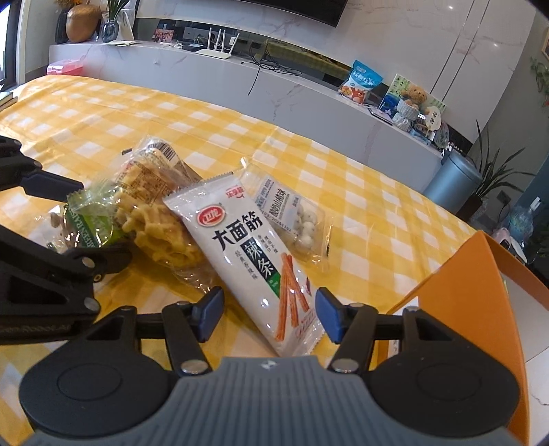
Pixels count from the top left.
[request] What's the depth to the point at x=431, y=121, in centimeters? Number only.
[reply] 124.0
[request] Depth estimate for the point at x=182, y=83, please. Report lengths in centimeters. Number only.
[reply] 128.7
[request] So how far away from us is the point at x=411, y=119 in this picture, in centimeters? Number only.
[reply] 124.7
